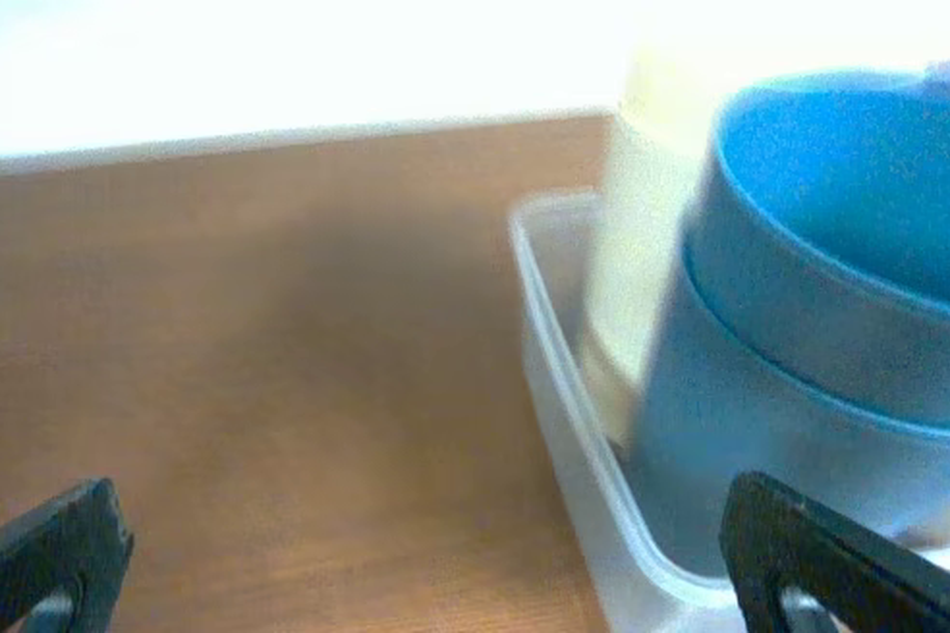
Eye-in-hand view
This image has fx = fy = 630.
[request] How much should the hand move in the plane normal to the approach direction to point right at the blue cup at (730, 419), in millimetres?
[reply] Go 74 mm right and 24 mm down.
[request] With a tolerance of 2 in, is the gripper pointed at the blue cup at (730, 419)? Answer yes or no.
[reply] no
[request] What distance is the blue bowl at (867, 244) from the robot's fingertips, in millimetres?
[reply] 163 mm away.
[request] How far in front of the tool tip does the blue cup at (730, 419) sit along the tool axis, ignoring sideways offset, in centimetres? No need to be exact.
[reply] 5 cm more.
